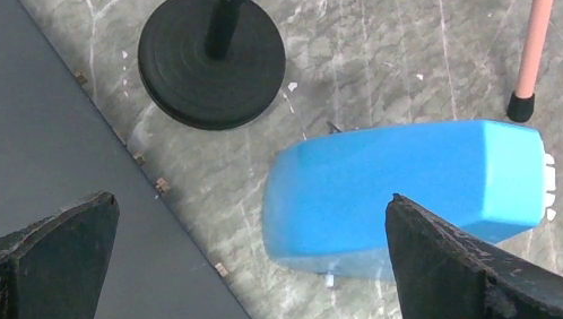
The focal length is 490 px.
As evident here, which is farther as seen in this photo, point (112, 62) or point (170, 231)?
point (112, 62)

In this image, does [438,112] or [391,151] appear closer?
[391,151]

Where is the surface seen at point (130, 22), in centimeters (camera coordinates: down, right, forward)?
(-10.3, -11.3, 36.0)

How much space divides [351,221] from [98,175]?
0.506ft

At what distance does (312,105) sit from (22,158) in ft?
0.682

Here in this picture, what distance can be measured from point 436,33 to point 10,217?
1.166 ft

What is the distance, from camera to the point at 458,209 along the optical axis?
0.189 metres

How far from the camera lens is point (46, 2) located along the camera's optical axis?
1.139ft

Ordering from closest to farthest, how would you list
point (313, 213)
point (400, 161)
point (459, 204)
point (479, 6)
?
point (459, 204), point (400, 161), point (313, 213), point (479, 6)

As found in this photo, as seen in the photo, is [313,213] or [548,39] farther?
[548,39]

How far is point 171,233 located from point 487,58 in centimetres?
31.2

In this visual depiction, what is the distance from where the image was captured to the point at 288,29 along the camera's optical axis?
0.389 metres

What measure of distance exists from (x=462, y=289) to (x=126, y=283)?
0.237 m

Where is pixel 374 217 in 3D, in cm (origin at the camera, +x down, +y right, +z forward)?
(2.7, 4.4, 23.3)

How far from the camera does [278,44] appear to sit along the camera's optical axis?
1.225 ft

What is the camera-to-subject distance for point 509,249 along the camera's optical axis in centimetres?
40.1

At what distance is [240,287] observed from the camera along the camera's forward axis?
345 mm

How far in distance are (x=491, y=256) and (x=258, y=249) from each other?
0.266 metres

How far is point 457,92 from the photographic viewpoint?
417mm

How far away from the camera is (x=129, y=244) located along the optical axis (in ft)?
0.957

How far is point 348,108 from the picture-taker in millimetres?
390

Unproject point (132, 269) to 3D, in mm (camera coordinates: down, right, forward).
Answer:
(65, -88, 290)

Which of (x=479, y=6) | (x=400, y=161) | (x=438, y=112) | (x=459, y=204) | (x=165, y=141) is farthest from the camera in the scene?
(x=479, y=6)
